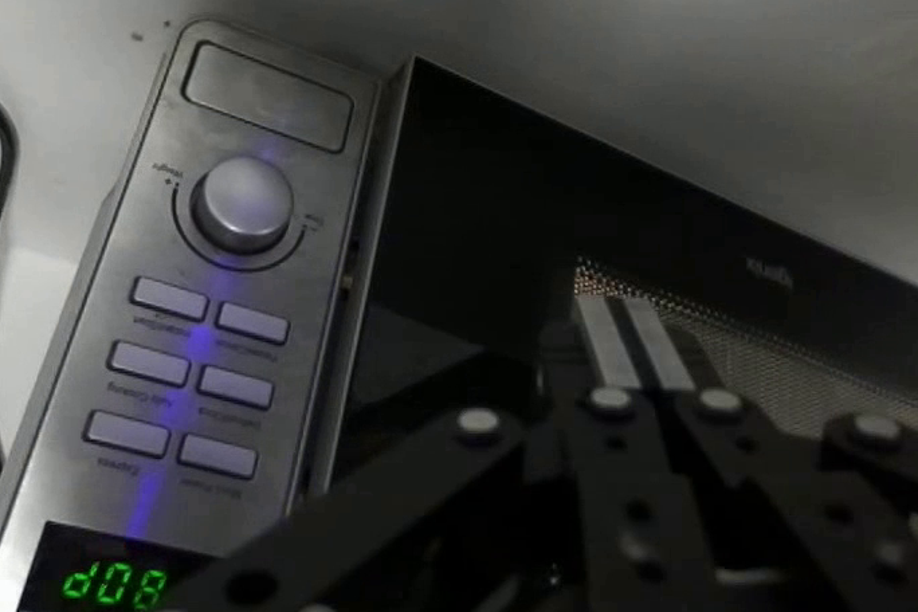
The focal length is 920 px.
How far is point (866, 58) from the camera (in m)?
0.33
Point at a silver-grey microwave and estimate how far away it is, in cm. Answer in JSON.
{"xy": [513, 208], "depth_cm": 33.9}
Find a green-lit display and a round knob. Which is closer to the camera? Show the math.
Green-lit display: pixel (105, 581), depth ~ 25.2 cm
Round knob: pixel (246, 203), depth ~ 30.1 cm
Depths: 25.2 < 30.1
Answer: green-lit display
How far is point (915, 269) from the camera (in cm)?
45.1
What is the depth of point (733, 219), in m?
0.39
